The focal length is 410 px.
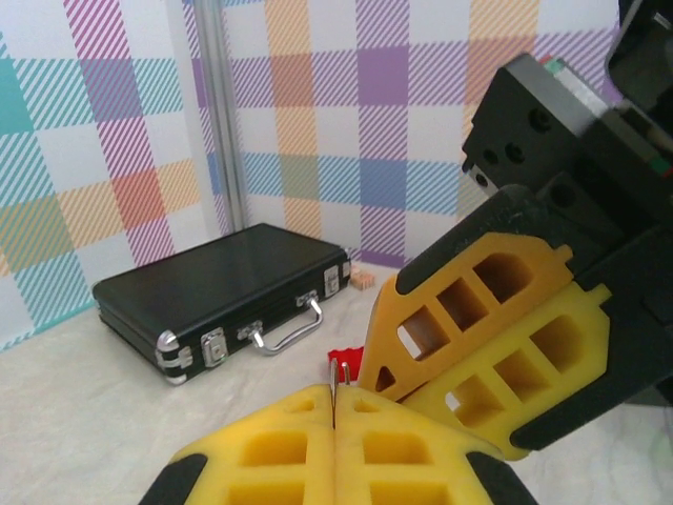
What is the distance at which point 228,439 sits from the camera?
0.069 meters

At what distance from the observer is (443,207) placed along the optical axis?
69.4 centimetres

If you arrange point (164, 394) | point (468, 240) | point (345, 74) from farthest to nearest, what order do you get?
1. point (345, 74)
2. point (164, 394)
3. point (468, 240)

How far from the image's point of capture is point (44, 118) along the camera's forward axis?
56.5 centimetres

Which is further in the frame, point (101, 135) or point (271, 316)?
point (101, 135)

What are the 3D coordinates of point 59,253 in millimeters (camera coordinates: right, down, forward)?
(-401, -1, 605)

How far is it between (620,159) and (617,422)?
0.384 m

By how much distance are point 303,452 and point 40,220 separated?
2.136 ft

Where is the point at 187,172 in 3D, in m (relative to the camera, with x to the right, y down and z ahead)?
(-0.277, -0.159, 0.798)

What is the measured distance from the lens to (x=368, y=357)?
0.102m

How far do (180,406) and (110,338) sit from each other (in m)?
0.187

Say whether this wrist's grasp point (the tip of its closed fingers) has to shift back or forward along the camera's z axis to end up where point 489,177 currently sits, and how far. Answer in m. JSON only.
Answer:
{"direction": "forward", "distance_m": 0.041}

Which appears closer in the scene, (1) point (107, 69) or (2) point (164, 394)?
(2) point (164, 394)

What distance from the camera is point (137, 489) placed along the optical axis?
334 millimetres

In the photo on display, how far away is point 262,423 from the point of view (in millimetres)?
74

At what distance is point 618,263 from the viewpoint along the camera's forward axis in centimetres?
8.7

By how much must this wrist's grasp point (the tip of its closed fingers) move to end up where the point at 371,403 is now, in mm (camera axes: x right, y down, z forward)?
(7, -6, -12)

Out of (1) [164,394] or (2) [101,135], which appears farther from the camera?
(2) [101,135]

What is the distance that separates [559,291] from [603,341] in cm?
1.3

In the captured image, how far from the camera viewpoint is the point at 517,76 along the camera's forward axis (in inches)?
3.90

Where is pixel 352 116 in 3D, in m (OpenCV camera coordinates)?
(0.039, -0.238, 0.714)

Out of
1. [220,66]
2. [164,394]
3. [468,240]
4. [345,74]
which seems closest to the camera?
[468,240]

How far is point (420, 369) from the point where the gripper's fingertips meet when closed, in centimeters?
2.2

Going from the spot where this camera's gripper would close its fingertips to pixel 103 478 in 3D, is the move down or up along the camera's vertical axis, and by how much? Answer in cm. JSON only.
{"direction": "down", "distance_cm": 15.4}

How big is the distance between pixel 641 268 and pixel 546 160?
35 mm

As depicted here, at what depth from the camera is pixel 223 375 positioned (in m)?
0.459

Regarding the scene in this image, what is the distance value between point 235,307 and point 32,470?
229mm
